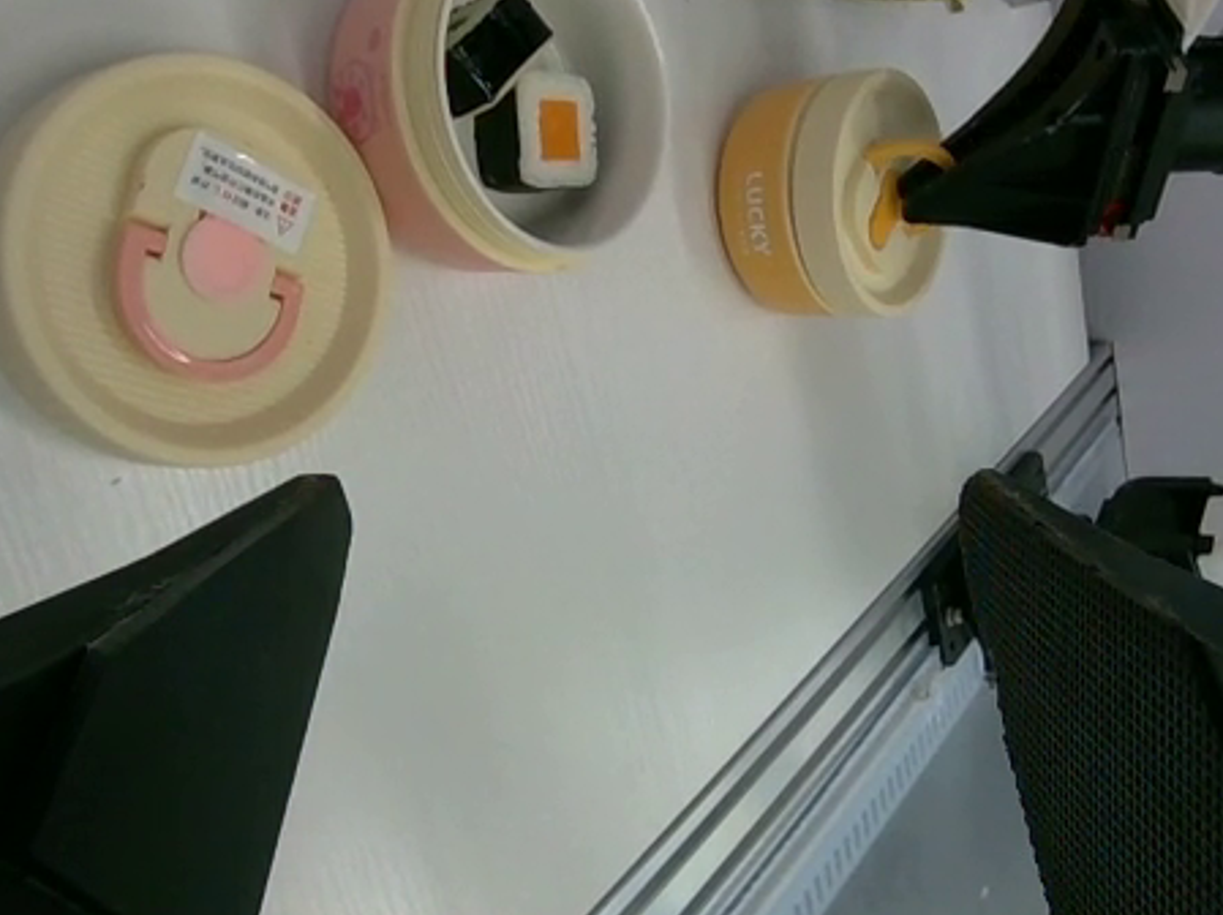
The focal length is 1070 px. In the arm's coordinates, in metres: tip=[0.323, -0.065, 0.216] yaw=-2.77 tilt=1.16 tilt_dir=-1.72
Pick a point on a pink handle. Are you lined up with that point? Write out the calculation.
Pink handle: at (143, 241)
Going straight down, the gripper lands at: (82, 461)
Error right in the picture ≈ 0.007 m
Error up in the picture ≈ 0.059 m
Picture right, in the arm's axes = (cos(yaw), sin(yaw)) = (cos(-2.77), sin(-2.77)) = (-0.932, -0.363)
Picture up, in the arm's axes = (-sin(yaw), cos(yaw)) = (0.363, -0.932)
Move = error right × picture right + error up × picture up = 0.007 × (-0.932, -0.363) + 0.059 × (0.363, -0.932) = (0.015, -0.058) m
Target = tip + move = (0.323, -0.065) + (0.015, -0.058) = (0.338, -0.123) m
Length of the move = √(0.015² + (-0.058)²) = 0.060 m
Lined up (within 0.02 m)? 0.060 ≥ 0.02, so no
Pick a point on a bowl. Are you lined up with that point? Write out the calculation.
Bowl: at (385, 63)
Going straight down, the gripper lands at: (82, 461)
Error right in the picture ≈ 0.068 m
Error up in the picture ≈ 0.116 m
Picture right, in the arm's axes = (cos(yaw), sin(yaw)) = (cos(-2.77), sin(-2.77)) = (-0.932, -0.363)
Picture up, in the arm's axes = (-sin(yaw), cos(yaw)) = (0.363, -0.932)
Move = error right × picture right + error up × picture up = 0.068 × (-0.932, -0.363) + 0.116 × (0.363, -0.932) = (-0.021, -0.133) m
Target = tip + move = (0.323, -0.065) + (-0.021, -0.133) = (0.302, -0.198) m
Length of the move = √((-0.021)² + (-0.133)²) = 0.135 m
Lined up (within 0.02 m)? 0.135 ≥ 0.02, so no
